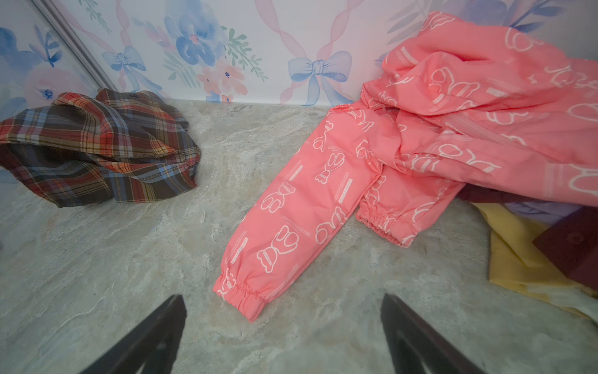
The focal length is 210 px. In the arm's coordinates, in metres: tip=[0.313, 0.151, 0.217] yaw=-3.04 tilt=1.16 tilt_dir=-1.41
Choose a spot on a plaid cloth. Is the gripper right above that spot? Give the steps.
Plaid cloth: pixel (86, 150)
Spot straight below the gripper: (302, 345)
Offset right in the image: about -0.322 m
Offset up in the image: about 0.235 m
Image right, in the arm's axes = (cos(yaw), sin(yaw)) = (cos(-3.04), sin(-3.04)) = (-0.995, -0.101)
Image up, in the arm's axes = (-sin(yaw), cos(yaw)) = (0.101, -0.995)
Move = offset right * image right + offset up * image up = -0.322 * (-0.995, -0.101) + 0.235 * (0.101, -0.995) = (0.344, -0.201) m
New position = tip + move = (0.313, 0.151) + (0.344, -0.201) = (0.657, -0.050) m
Distance to move = sqrt(0.344^2 + (-0.201)^2) = 0.398 m
Lined up (within 0.02 m)? 0.398 >= 0.02, so no
